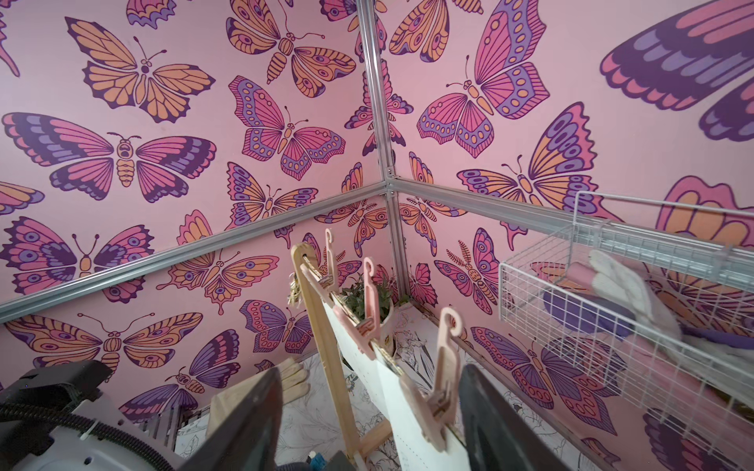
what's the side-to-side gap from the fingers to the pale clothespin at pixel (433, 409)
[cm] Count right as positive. 3.2
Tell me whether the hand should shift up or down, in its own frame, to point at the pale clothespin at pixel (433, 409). down
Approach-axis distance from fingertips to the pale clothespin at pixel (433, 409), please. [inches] 0.9
